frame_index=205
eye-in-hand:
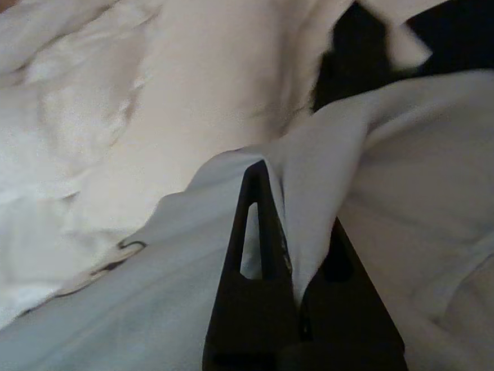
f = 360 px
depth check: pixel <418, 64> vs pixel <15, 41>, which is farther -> My answer is pixel <15, 41>.
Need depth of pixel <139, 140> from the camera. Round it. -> Looks like 2 feet.
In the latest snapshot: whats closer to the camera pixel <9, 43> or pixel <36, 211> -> Pixel <36, 211> is nearer the lens.
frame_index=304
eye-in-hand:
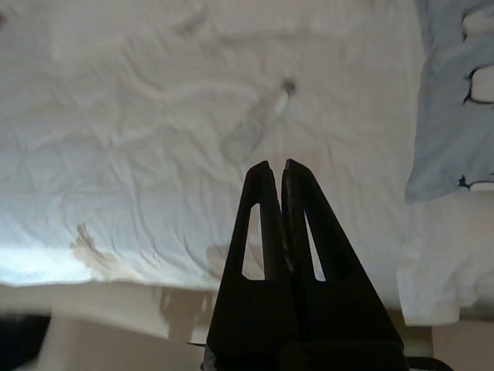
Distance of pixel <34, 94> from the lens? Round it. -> The camera is 4 feet from pixel <34, 94>.
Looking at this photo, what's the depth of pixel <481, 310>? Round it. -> Roughly 2 feet from the viewpoint.
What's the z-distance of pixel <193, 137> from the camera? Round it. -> Pixel <193, 137> sits about 3 feet away.
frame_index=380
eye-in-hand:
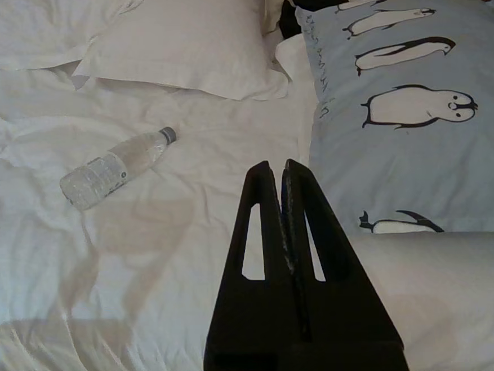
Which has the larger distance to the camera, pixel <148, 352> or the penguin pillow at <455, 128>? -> I think pixel <148, 352>.
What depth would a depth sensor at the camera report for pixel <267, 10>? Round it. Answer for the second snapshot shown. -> 3 feet or so.
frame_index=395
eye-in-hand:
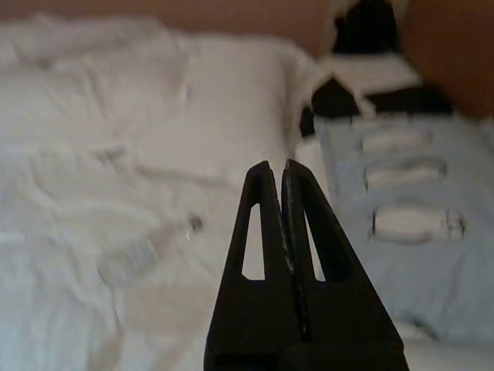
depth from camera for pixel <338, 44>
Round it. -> Close to 6 feet.
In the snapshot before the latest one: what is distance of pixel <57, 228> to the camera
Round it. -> That's 2 feet.
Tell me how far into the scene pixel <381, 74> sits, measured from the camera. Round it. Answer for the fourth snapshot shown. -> Maybe 5 feet.
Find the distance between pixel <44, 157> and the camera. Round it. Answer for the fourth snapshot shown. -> Around 4 feet.
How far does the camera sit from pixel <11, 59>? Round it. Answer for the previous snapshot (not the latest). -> About 3 feet from the camera.
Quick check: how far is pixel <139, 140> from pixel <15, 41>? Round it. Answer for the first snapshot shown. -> Somewhere around 3 feet.
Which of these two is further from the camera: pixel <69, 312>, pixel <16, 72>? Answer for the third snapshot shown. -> Pixel <16, 72> sits farther back.
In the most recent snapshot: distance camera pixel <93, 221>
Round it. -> 3 feet.
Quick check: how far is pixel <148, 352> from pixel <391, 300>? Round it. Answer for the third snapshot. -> About 1 foot, straight-line.
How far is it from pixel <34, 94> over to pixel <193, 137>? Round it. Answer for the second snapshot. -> It comes to 2 feet.
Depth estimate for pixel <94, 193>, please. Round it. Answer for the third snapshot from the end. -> Somewhere near 3 feet.
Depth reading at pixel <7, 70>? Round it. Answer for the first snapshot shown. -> It's about 4 feet away.
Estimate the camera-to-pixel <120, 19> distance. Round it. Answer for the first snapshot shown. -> It's 4 feet away.
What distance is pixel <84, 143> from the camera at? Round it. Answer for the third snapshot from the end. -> That's 3 feet.
